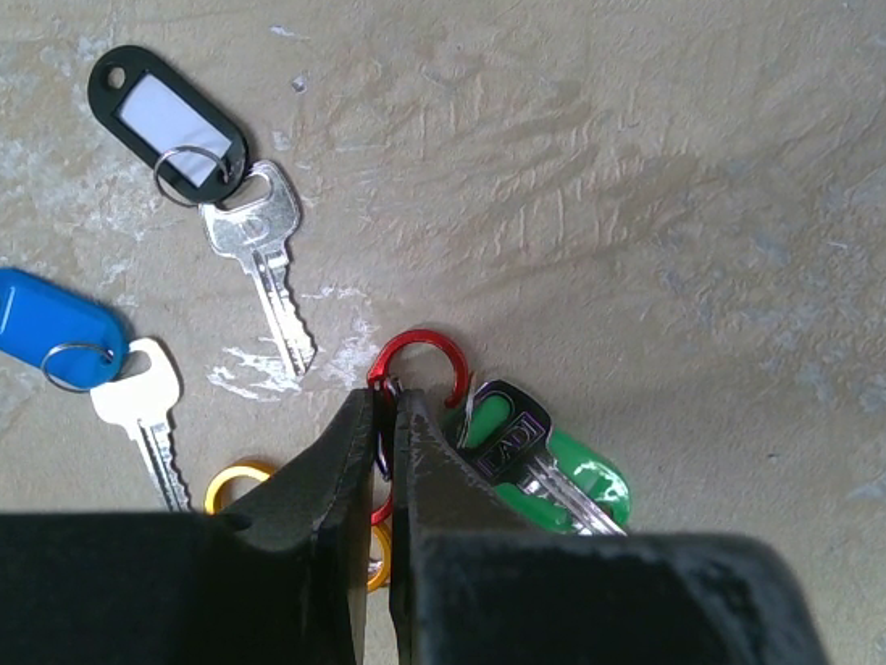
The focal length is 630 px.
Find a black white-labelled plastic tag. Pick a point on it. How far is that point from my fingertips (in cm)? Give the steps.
Where the fingertips would meet: pixel (389, 403), depth ≈ 14.8 cm
Black white-labelled plastic tag: pixel (152, 110), depth ≈ 15.4 cm
Ahead = object depth - fingertip depth = 15.4 - 14.8 = 0.6 cm
Right of the fingertips ≈ -5.9 cm
Down from the fingertips ≈ -7.1 cm
Straight-line distance = √(ahead² + right² + down²) = √(0.6² + (-5.9)² + (-7.1)²) = 9.3 cm
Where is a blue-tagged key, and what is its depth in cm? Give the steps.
Location: (37, 323)
Opposite edges: (29, 364), (63, 291)
Apparent span = √((63 - 29)² + (364 - 291)²) = 81 px
Real span ≈ 2.2 cm
Depth = focal length · real span / apparent span = 630 · 2.2 / 81 = 17.1 cm
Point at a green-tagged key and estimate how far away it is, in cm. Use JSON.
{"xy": [543, 473], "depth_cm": 14.6}
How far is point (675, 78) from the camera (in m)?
0.136
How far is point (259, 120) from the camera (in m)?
0.153
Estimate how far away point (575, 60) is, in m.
0.140
